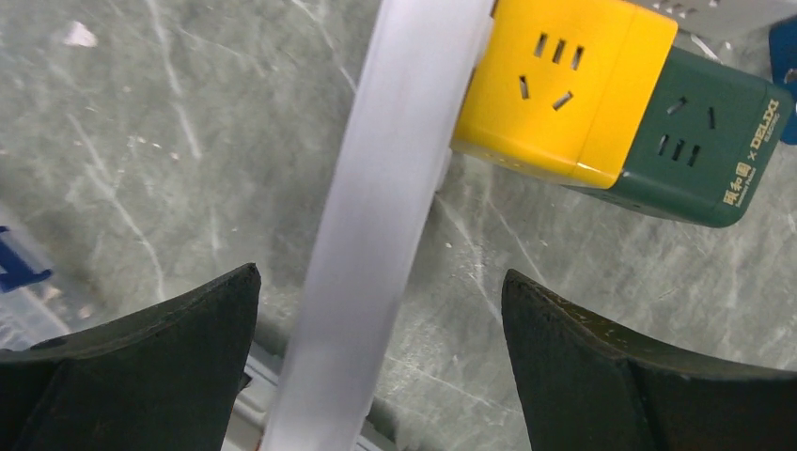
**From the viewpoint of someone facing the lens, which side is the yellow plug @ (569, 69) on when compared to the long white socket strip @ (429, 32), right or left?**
Left

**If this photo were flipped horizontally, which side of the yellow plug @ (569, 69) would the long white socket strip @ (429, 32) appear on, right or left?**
Right

